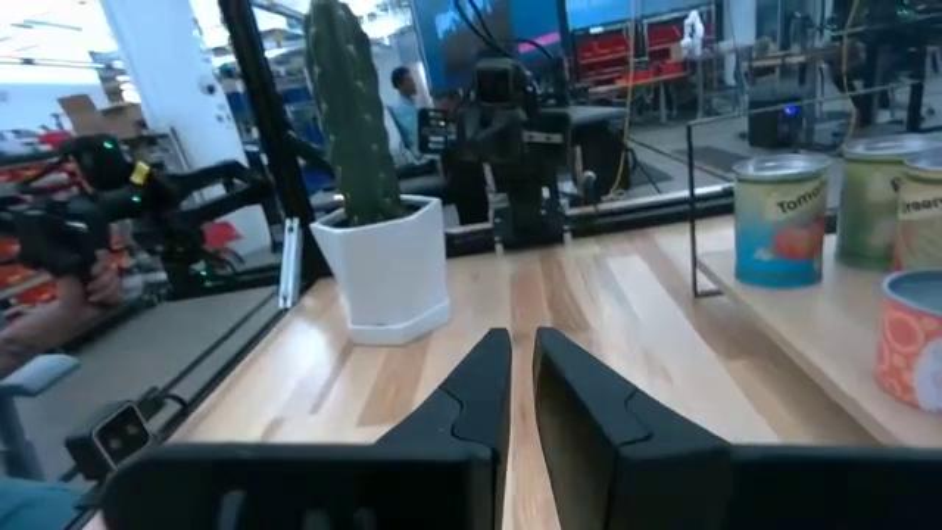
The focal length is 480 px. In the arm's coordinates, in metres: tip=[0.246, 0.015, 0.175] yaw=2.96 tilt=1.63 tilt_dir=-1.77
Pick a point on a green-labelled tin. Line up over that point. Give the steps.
Green-labelled tin: pixel (875, 155)
Spot straight below the gripper: below the picture
Gap right in the picture ≈ 0.303 m
Gap up in the picture ≈ 0.283 m
Picture right, in the arm's axes = (cos(yaw), sin(yaw)) = (cos(2.96), sin(2.96)) = (-0.984, 0.181)
Picture up, in the arm's axes = (-sin(yaw), cos(yaw)) = (-0.181, -0.984)
Move = gap right × picture right + gap up × picture up = 0.303 × (-0.984, 0.181) + 0.283 × (-0.181, -0.984) = (-0.349, -0.224) m
New position = tip + move = (0.246, 0.015) + (-0.349, -0.224) = (-0.103, -0.209) m
Distance to move = √((-0.349)² + (-0.224)²) = 0.415 m
Lined up already (within 0.02 m)? 0.415 ≥ 0.02, so no
